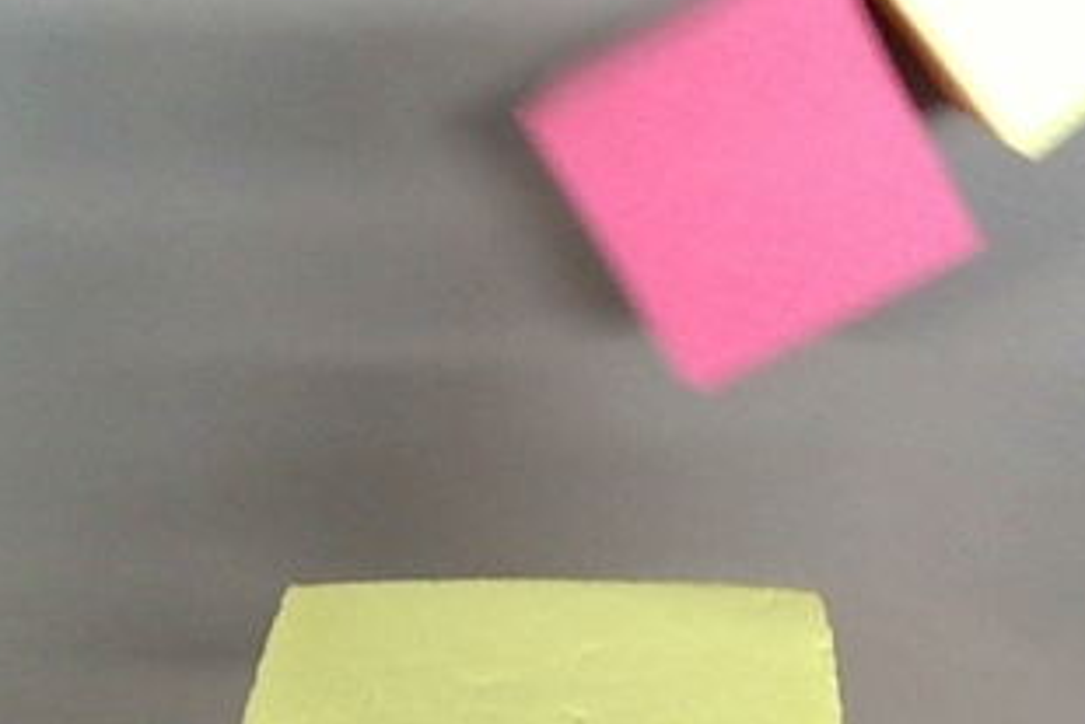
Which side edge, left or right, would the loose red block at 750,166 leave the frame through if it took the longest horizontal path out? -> left
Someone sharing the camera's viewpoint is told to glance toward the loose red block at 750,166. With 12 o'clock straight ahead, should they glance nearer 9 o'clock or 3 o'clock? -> 3 o'clock
